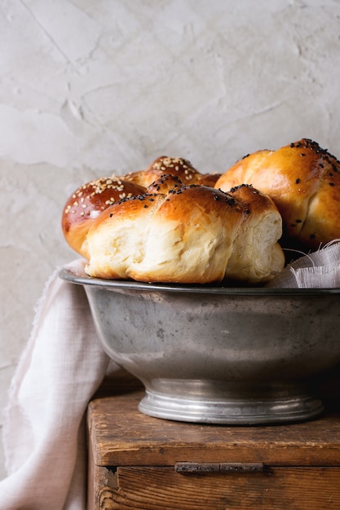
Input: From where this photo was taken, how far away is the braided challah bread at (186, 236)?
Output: 75.1 centimetres from the camera.
